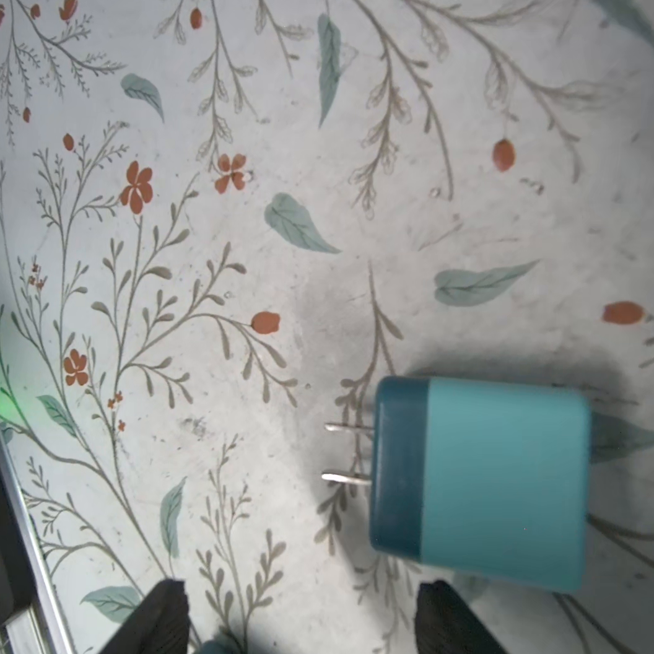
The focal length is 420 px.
To land the fingertips on the pastel blue cube-shaped plug near column 479, row 499, translate the gripper four centimetres right, two centimetres up and one centimetre forward.
